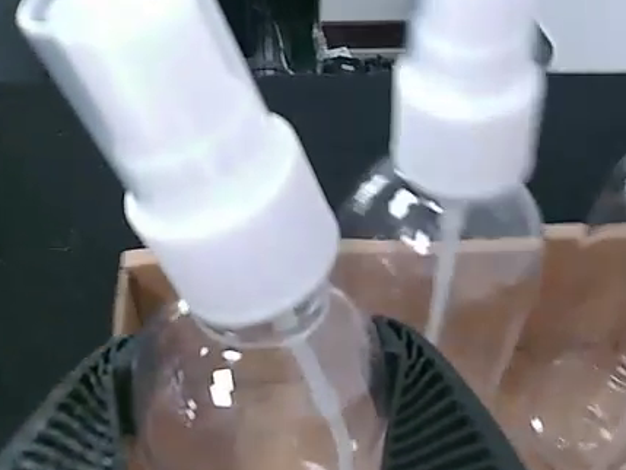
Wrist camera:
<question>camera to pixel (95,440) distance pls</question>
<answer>95mm</answer>
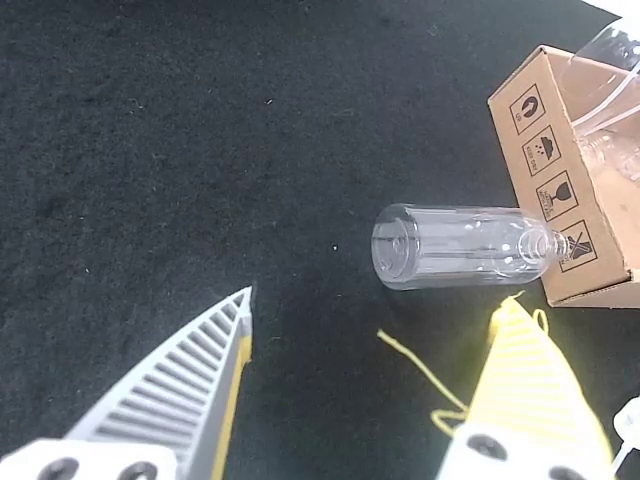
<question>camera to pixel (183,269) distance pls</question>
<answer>212mm</answer>
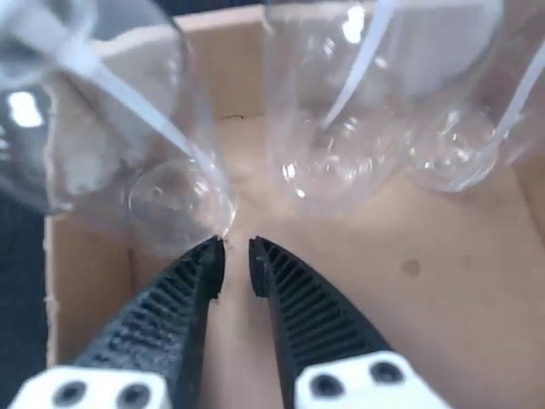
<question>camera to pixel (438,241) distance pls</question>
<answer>146mm</answer>
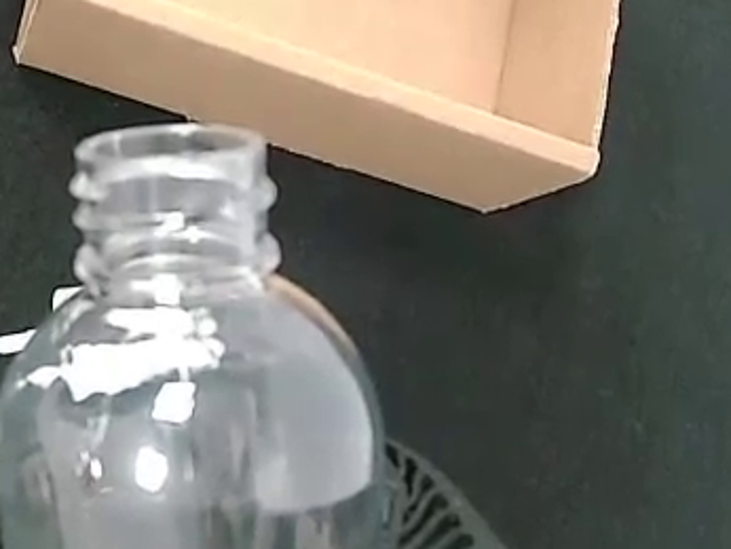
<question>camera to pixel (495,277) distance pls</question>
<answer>300mm</answer>
